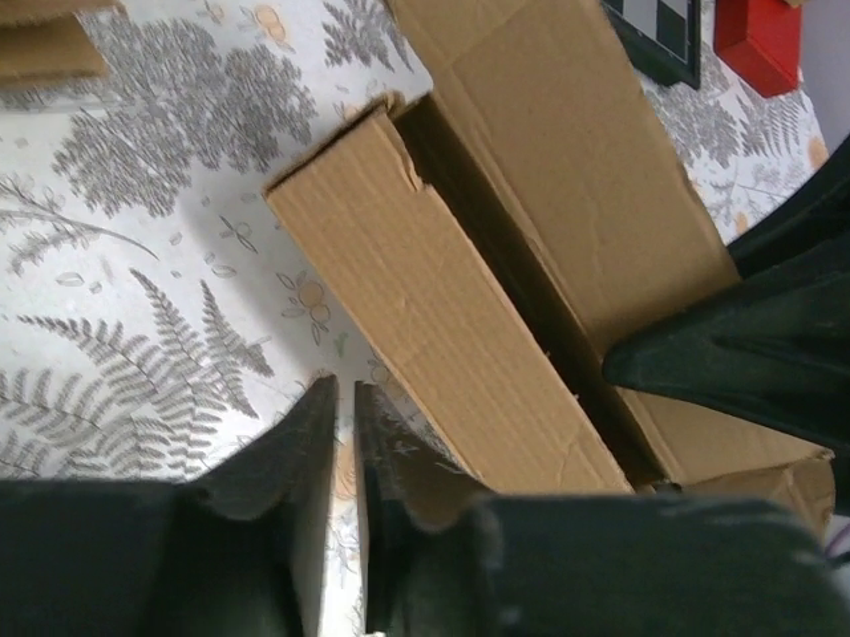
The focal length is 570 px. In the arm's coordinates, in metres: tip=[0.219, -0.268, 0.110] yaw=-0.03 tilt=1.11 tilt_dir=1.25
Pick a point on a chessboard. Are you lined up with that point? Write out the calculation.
Chessboard: pixel (642, 25)
Spot straight below the gripper: (221, 404)
Offset right in the picture ≈ 0.272 m
Offset up in the picture ≈ 0.257 m
Picture right, in the arm's axes = (cos(yaw), sin(yaw)) = (cos(-0.03), sin(-0.03)) = (1.000, -0.030)
Picture up, in the arm's axes = (-sin(yaw), cos(yaw)) = (0.030, 1.000)
Move = offset right × picture right + offset up × picture up = 0.272 × (1.000, -0.030) + 0.257 × (0.030, 1.000) = (0.280, 0.249) m
Target = tip + move = (0.219, -0.268) + (0.280, 0.249) = (0.499, -0.019) m
Length of the move = √(0.280² + 0.249²) = 0.375 m
Lined up (within 0.02 m)? 0.375 ≥ 0.02, so no
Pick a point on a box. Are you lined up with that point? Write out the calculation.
Box: pixel (493, 215)
Spot straight below the gripper: (221, 404)
Offset right in the picture ≈ 0.063 m
Offset up in the picture ≈ 0.063 m
Picture right, in the arm's axes = (cos(yaw), sin(yaw)) = (cos(-0.03), sin(-0.03)) = (1.000, -0.030)
Picture up, in the arm's axes = (-sin(yaw), cos(yaw)) = (0.030, 1.000)
Move = offset right × picture right + offset up × picture up = 0.063 × (1.000, -0.030) + 0.063 × (0.030, 1.000) = (0.065, 0.061) m
Target = tip + move = (0.219, -0.268) + (0.065, 0.061) = (0.284, -0.207) m
Length of the move = √(0.065² + 0.061²) = 0.089 m
Lined up (within 0.02 m)? 0.089 ≥ 0.02, so no
